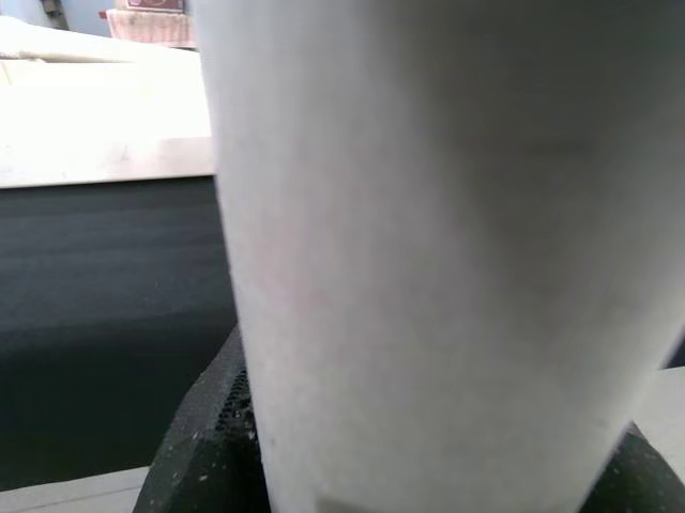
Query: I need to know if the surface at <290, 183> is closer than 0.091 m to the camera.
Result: yes
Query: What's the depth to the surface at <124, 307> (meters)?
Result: Approximately 0.228 m.
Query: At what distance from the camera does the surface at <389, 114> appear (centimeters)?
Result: The depth is 4.7 cm.
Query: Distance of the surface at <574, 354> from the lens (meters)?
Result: Roughly 0.053 m.
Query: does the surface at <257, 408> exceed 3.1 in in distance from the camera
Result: no
